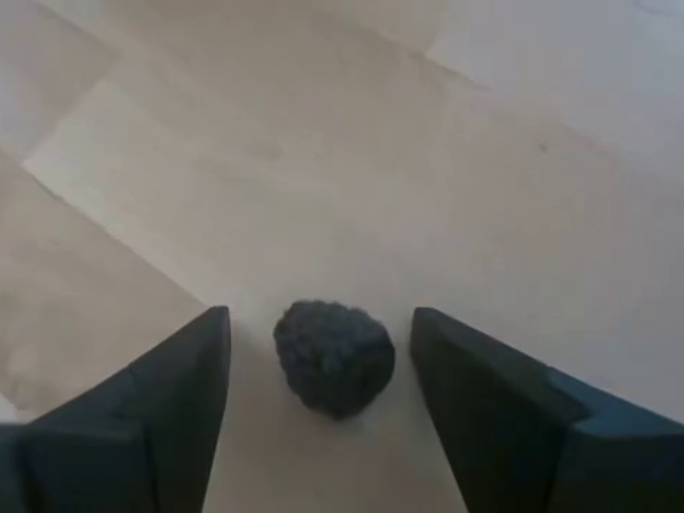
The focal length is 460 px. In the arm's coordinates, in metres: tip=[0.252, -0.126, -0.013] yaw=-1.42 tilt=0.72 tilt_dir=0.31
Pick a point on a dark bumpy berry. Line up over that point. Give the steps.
Dark bumpy berry: pixel (334, 355)
Where the gripper would land: (333, 336)
Error right in the image ≈ 0.000 m
Error up in the image ≈ -0.006 m
Image right, in the arm's axes = (cos(yaw), sin(yaw)) = (cos(-1.42), sin(-1.42)) = (0.150, -0.989)
Image up, in the arm's axes = (-sin(yaw), cos(yaw)) = (0.989, 0.150)
Move = error right × image right + error up × image up = 0.000 × (0.150, -0.989) + (-0.006) × (0.989, 0.150) = (-0.006, -0.001) m
Goal = tip + move = (0.252, -0.126) + (-0.006, -0.001) = (0.246, -0.127) m
Length of the move = √((-0.006)² + (-0.001)²) = 0.006 m
Lined up before the move (within 0.02 m)? 0.006 < 0.02, so yes
